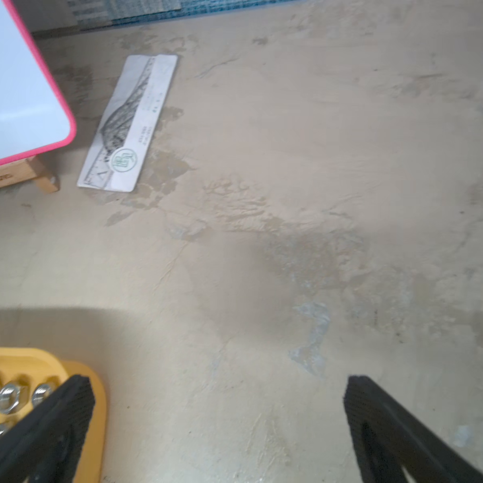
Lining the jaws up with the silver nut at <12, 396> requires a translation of 204 mm to the left and 160 mm down.
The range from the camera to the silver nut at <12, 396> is 267 mm.
